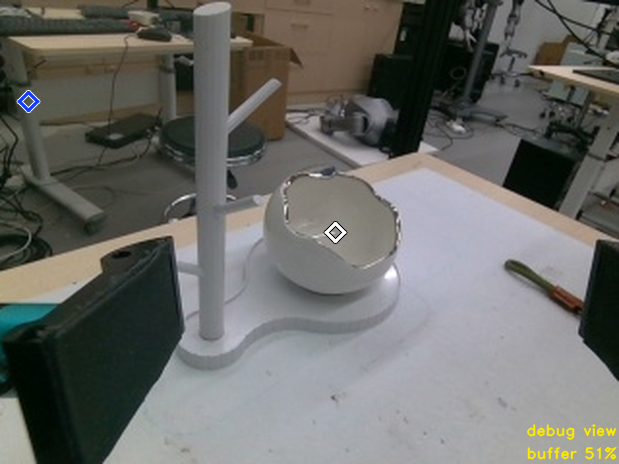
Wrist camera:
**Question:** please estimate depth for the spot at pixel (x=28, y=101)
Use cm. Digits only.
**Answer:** 156.3

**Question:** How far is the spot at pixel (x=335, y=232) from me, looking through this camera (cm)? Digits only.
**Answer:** 45.1

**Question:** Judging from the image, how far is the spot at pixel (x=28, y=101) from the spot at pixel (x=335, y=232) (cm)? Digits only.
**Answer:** 158.6

